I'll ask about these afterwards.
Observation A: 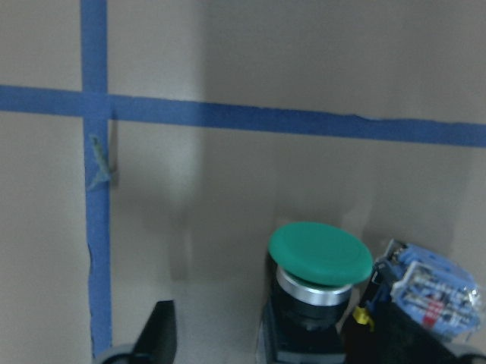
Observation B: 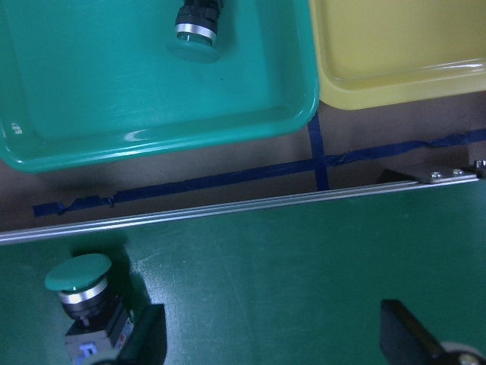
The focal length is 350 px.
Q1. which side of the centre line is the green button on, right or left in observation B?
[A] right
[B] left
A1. [B] left

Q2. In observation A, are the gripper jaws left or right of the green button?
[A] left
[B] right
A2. [A] left

